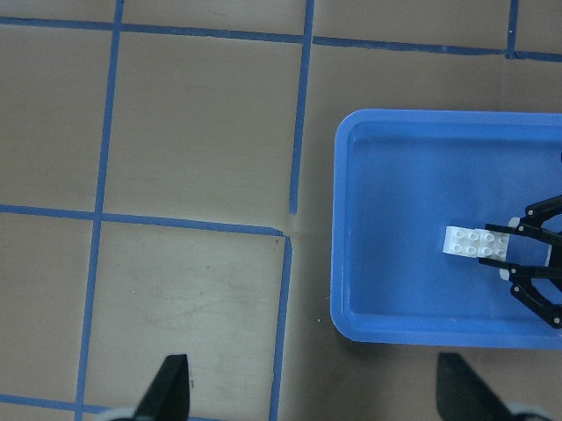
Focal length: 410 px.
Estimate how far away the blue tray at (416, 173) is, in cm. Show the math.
Actual span ≈ 26.3 cm
Opposite edges: (445, 344), (451, 111)
Apparent span = sqrt((451 - 445)^2 + (344 - 111)^2) = 233 px
Distance = focal length * actual span / apparent span = 410 * 26.3 / 233 = 46.3 cm
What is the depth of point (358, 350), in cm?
49.0
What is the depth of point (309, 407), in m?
0.490
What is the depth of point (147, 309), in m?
0.503
